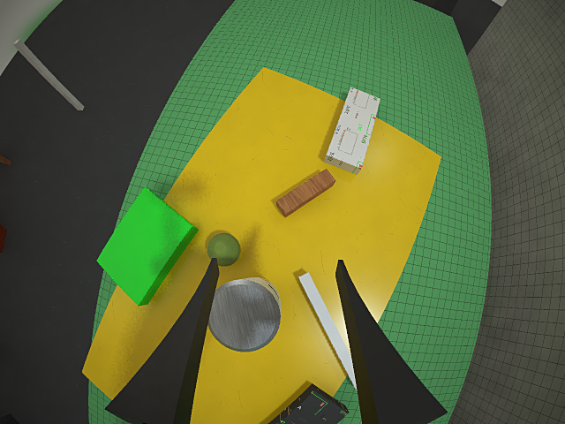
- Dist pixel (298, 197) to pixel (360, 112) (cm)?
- 17 centimetres
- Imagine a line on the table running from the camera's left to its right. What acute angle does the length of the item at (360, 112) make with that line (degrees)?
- 68 degrees
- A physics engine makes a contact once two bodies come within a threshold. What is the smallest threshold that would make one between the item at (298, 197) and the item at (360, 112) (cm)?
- 2 centimetres
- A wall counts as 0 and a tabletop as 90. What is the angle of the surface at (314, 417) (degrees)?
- 90 degrees
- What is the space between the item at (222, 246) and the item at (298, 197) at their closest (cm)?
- 7 centimetres
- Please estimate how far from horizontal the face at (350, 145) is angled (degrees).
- 0 degrees
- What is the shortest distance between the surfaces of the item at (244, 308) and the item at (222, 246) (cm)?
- 2 centimetres
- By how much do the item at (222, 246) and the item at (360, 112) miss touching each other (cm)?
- 17 centimetres
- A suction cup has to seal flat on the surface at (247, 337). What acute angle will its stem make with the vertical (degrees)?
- 0 degrees
